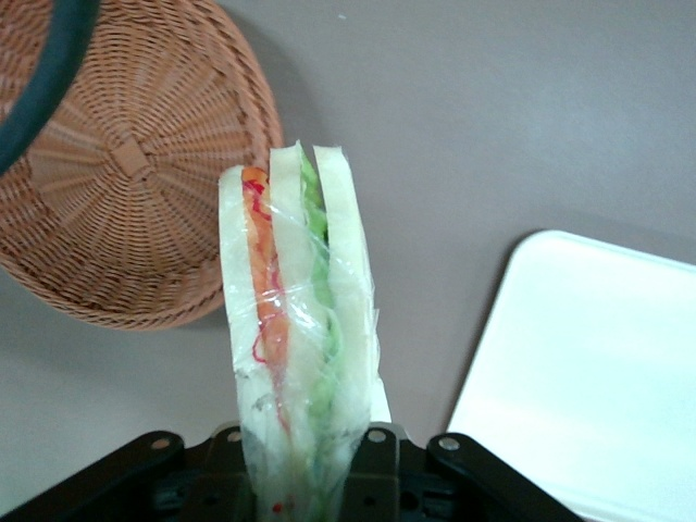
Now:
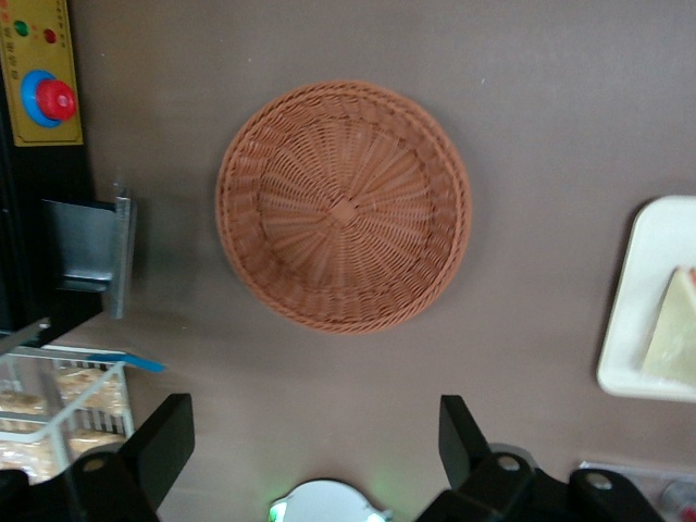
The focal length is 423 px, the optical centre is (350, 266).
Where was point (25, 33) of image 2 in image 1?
out of view
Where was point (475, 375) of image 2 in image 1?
hidden
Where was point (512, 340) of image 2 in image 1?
hidden
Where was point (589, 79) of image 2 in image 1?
[477, 46]
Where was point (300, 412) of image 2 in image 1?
[62, 422]
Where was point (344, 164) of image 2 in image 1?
[138, 91]
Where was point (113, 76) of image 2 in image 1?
out of view
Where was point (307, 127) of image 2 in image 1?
[96, 27]
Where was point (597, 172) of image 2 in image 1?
[472, 177]
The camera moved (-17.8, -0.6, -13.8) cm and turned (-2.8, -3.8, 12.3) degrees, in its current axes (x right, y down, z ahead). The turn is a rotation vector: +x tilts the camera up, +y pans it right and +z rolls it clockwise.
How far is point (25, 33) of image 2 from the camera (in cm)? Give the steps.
Same point in image 1: out of view, so can't triangulate
Estimated depth ≈ 43.0 cm
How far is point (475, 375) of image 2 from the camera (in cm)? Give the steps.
Same point in image 1: hidden, so can't triangulate
Estimated depth ≈ 59.0 cm
